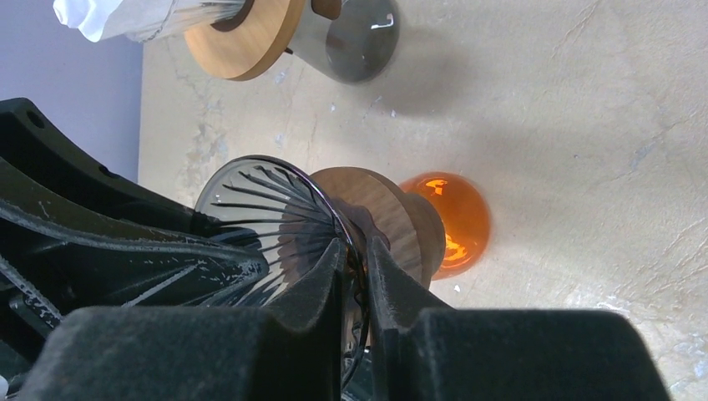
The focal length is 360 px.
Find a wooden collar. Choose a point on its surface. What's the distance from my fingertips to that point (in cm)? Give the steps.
Where the fingertips would meet: at (356, 243), depth: about 15.0 cm
Wooden collar: at (379, 214), depth: about 18.6 cm
Ahead = object depth - fingertip depth = 18.6 - 15.0 = 3.6 cm
Right of the fingertips: about 1.1 cm
Down from the fingertips: about -1.1 cm
Distance = sqrt(ahead^2 + right^2 + down^2) = sqrt(3.6^2 + 1.1^2 + (-1.1)^2) = 3.9 cm
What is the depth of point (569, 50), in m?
0.249
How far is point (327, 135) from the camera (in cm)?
37.8
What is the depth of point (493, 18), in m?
0.274
